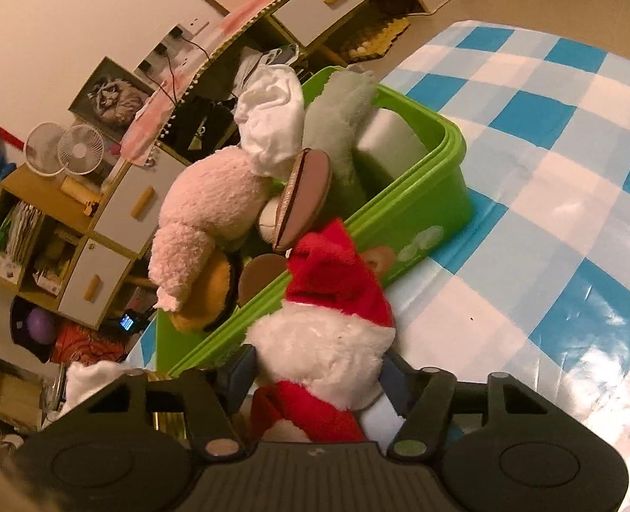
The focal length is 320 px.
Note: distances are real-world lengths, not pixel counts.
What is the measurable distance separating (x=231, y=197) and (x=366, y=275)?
11.2 centimetres

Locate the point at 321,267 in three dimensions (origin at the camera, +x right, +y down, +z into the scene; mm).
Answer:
(3, 5, 132)

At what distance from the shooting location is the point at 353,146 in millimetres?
163

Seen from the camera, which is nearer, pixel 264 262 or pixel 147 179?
pixel 264 262

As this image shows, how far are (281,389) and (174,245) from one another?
0.366ft

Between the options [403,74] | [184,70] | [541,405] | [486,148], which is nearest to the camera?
[541,405]

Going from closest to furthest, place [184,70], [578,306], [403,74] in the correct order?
[578,306], [403,74], [184,70]

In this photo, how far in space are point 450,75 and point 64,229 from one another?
1282mm

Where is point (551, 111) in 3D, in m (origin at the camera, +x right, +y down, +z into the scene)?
(0.171, -0.109, 0.168)

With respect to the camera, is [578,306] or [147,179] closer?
[578,306]

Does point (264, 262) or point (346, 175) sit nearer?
point (346, 175)

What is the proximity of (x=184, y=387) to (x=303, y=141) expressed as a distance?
140 millimetres

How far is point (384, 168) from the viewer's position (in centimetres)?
16.7

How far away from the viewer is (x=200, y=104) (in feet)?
2.916

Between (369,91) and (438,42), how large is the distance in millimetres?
249

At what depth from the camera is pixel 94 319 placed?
1041mm

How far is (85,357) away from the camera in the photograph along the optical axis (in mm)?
1109

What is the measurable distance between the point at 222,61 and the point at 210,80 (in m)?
0.080

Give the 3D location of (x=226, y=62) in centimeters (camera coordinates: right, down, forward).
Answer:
(-29.8, -66.2, 91.6)

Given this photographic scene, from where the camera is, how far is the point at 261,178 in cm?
21.9

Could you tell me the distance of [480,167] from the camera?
191 millimetres

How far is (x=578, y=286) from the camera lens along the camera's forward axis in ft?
0.391

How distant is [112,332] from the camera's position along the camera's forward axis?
4.139 ft
